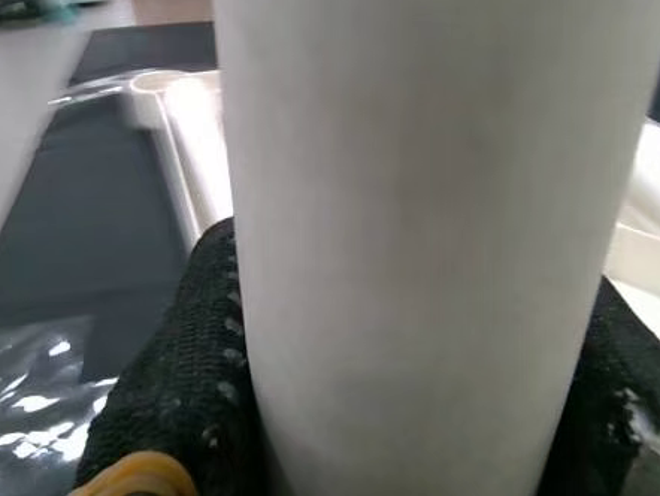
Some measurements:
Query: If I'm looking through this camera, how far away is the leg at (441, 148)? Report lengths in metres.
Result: I'd say 0.052 m.
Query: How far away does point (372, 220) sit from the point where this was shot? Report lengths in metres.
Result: The depth is 0.054 m.
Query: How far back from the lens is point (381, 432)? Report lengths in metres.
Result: Roughly 0.056 m.
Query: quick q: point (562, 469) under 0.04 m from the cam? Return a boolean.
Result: False
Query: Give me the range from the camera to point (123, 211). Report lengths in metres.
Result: About 0.430 m from the camera.
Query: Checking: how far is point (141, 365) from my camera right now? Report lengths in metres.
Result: I'd estimate 0.062 m.
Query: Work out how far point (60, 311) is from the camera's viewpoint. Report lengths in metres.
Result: The depth is 0.347 m.
